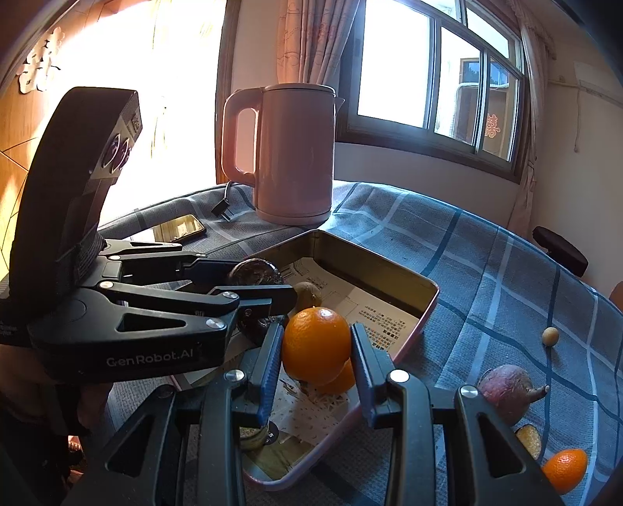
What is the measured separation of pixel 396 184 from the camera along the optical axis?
48.49 inches

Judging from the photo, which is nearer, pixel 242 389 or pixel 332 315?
pixel 242 389

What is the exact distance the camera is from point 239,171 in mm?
368

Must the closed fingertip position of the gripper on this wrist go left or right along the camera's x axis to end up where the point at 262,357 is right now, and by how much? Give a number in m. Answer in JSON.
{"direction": "left", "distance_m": 0.022}

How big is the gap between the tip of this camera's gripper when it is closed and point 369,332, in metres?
0.090

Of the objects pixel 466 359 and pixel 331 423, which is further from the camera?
pixel 466 359

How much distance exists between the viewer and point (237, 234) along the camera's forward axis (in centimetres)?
33.7

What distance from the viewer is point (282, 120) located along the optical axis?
11.98 inches

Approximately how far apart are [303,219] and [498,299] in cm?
31.3

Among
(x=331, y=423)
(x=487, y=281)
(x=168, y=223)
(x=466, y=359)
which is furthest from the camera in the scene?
(x=168, y=223)

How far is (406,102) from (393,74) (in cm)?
18.8

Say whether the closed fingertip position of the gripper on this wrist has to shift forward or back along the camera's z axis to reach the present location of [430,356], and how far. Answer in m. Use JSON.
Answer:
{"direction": "forward", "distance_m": 0.053}

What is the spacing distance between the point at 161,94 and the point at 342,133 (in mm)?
1352

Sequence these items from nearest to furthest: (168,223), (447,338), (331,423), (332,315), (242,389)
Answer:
(242,389) < (332,315) < (331,423) < (447,338) < (168,223)

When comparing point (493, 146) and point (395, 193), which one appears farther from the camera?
point (493, 146)

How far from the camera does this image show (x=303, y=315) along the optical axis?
0.375ft

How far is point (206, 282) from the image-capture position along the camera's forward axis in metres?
0.150

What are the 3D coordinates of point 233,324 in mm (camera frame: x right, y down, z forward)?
(-37, 26, 102)

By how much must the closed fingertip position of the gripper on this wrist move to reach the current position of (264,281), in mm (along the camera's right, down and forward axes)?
(-33, -28, 19)

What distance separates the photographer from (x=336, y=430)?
0.092 meters

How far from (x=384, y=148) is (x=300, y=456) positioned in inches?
50.60

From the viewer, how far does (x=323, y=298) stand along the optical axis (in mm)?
237

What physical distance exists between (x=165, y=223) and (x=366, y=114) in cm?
115.5

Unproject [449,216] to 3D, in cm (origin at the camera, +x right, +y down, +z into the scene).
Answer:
(22.5, -8.7, 34.8)

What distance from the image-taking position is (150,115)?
1.167 metres

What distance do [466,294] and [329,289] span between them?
0.177 m

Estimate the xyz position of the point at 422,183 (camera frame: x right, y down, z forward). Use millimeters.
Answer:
(648, -508, 1269)
